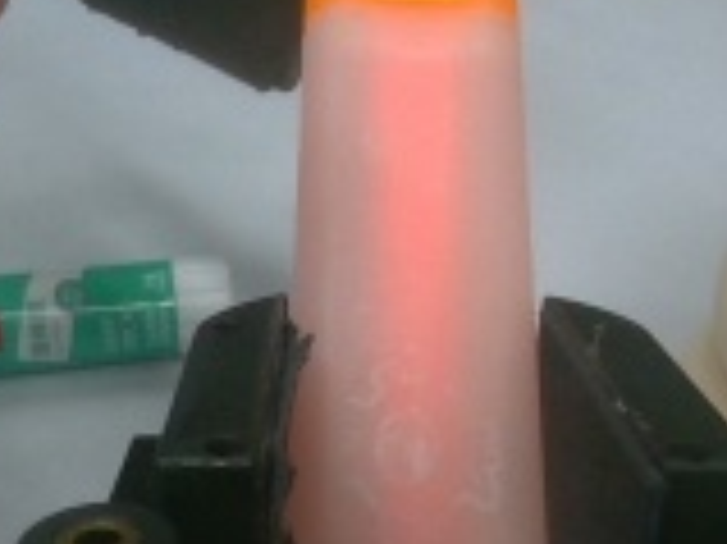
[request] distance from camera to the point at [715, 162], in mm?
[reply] 349
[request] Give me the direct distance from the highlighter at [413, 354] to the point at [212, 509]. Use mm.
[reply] 22
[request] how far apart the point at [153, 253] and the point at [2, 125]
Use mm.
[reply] 87
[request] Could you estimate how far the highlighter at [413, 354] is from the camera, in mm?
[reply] 84
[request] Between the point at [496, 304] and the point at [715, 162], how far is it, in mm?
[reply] 286
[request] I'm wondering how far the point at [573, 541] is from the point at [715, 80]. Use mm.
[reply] 343
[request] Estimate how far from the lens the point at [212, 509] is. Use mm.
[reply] 71
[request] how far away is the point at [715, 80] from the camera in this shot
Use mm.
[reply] 391
